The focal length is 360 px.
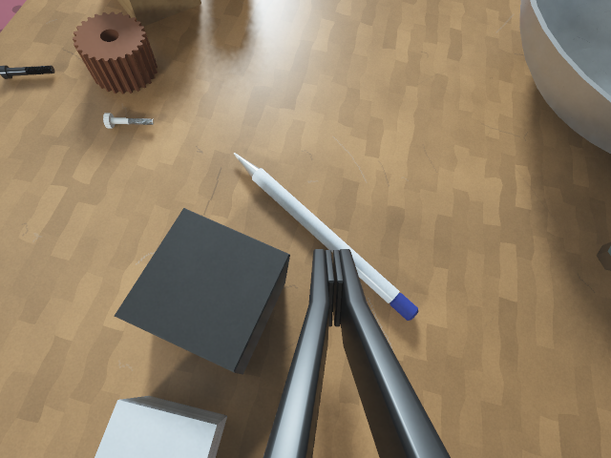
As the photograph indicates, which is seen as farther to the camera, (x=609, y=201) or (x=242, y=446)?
(x=609, y=201)

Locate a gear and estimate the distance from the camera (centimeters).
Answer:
[118,56], 16.9 centimeters

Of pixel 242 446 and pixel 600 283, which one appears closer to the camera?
pixel 242 446

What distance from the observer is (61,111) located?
7.06 inches

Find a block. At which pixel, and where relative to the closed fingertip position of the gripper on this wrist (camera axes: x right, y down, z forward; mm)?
(208, 290), offset (-40, 3, -21)

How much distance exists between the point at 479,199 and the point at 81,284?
7.41 inches

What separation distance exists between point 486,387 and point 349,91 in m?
0.16

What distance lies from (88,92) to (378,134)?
6.02 inches

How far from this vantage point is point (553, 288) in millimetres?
168

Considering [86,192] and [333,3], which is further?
[333,3]

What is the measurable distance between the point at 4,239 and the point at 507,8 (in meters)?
0.32

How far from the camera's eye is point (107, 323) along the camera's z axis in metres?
0.14

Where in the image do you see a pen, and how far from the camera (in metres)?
[330,239], 0.159 metres

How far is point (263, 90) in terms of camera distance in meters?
0.20

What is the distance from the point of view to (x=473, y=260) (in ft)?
0.56

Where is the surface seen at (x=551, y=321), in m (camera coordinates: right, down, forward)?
(0.111, 0.041, 0.161)

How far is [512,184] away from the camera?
188 mm

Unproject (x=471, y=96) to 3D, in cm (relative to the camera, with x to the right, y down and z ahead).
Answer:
(9.7, -7.7, 21.0)

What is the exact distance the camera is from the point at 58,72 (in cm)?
18.8

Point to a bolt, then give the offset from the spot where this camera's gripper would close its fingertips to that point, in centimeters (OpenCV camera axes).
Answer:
(113,120), offset (-10.3, -6.9, 4.1)

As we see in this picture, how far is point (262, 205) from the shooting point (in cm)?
17.0
